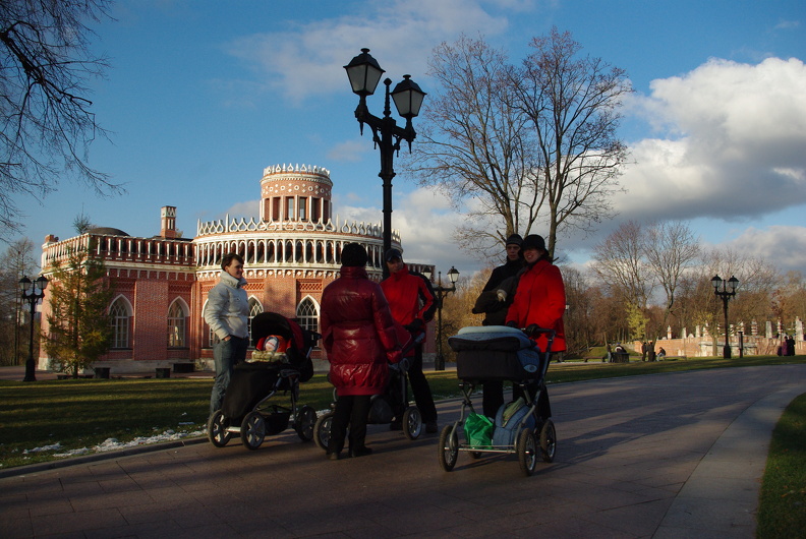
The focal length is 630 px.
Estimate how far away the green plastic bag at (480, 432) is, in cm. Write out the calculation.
Edges: (476, 412), (476, 447)
True size: about 29.4 cm
Size in pixels = 447 - 412 = 35 px
Depth = focal length * true size / size in pixels = 630 * 29.4 / 35 = 529.2 cm
